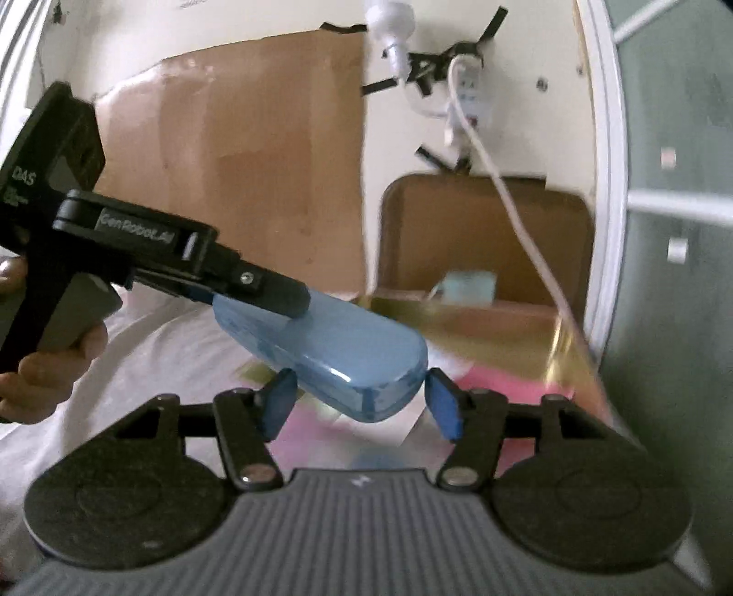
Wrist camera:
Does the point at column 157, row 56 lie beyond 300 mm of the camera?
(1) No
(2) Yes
2

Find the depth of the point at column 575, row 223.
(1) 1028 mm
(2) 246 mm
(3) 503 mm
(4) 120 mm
3

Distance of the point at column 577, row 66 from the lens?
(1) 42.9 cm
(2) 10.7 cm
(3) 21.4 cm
1

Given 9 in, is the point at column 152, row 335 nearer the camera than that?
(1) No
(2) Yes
1

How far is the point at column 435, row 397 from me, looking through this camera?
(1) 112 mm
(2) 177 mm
1

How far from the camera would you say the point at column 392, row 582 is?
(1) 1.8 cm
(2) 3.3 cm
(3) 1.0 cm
2

